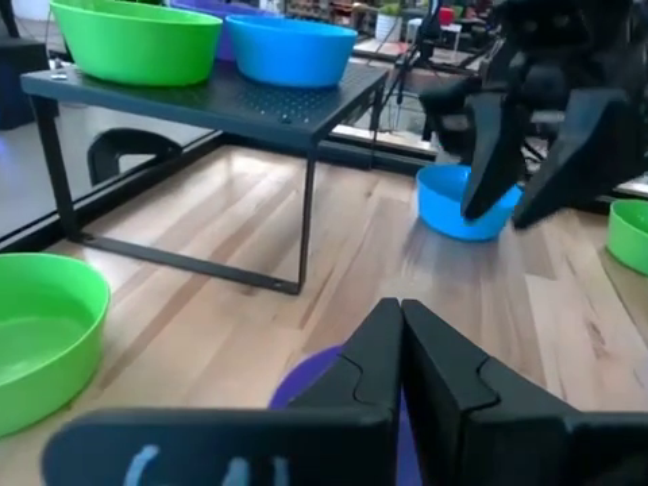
> Which would the camera see as farther away: the spot at pixel (116, 223) or the spot at pixel (253, 91)?
spot at pixel (116, 223)
> Compare the depth of the spot at pixel (304, 305) and the spot at pixel (65, 258). Which is farther?
spot at pixel (304, 305)
> For this image, determine the depth of the spot at pixel (493, 363). I need it in m. Leave out the unit.
0.069
> Which one is more in the foreground, the spot at pixel (520, 223) or the spot at pixel (10, 227)?
spot at pixel (520, 223)
> What's the distance between the spot at pixel (520, 223) and the spot at pixel (304, 305) (m)? Leave out the unit.
0.184
